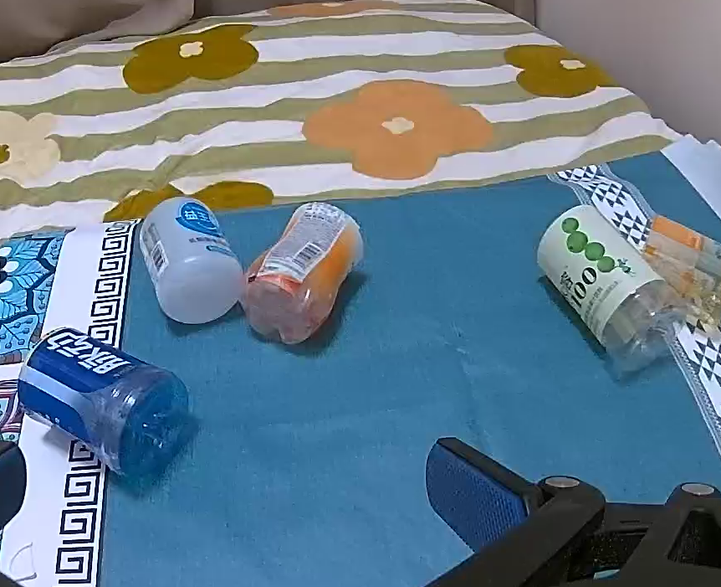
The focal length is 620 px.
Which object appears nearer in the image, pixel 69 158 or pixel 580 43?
pixel 69 158

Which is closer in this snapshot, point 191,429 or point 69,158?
point 191,429

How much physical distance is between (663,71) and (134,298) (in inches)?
45.42

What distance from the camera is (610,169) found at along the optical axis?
599 mm

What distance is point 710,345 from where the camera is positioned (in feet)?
1.396

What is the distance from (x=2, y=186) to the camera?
881 millimetres

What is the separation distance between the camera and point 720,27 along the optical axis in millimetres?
932

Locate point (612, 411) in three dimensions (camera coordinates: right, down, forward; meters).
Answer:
(0.170, 0.075, 0.386)

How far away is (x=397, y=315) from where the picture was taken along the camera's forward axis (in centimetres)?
44.2

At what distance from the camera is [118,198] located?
86.0cm

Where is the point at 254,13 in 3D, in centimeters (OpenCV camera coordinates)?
(-22.1, -64.9, 133.2)

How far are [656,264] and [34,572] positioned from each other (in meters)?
0.456

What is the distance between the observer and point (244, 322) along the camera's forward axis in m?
0.433

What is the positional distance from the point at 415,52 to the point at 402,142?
319 mm

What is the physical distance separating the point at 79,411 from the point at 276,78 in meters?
0.881

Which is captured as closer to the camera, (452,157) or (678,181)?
(678,181)

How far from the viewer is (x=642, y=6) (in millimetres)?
1119

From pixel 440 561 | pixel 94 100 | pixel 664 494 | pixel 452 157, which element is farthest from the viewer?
pixel 94 100

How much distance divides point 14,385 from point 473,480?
14.64 inches

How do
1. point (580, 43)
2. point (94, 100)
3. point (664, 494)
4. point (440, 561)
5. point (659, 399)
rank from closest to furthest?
point (440, 561) < point (664, 494) < point (659, 399) < point (94, 100) < point (580, 43)

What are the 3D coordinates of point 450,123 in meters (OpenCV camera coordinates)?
(0.152, -0.270, 0.977)

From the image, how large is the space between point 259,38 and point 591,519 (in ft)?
3.993

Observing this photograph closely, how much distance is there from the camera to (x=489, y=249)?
0.494 meters
